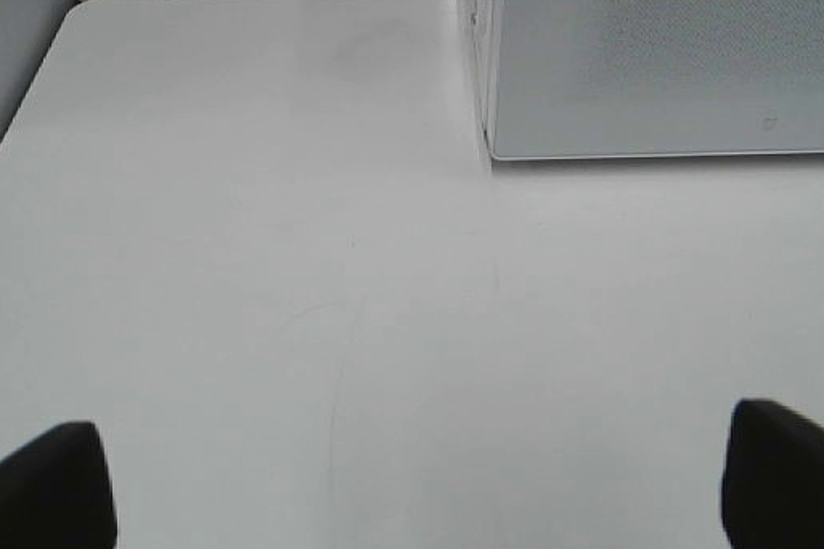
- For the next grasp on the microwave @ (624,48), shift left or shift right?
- Right for the microwave @ (624,48).
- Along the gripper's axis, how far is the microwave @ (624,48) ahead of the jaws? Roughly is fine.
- Roughly 15 inches ahead of the tips.
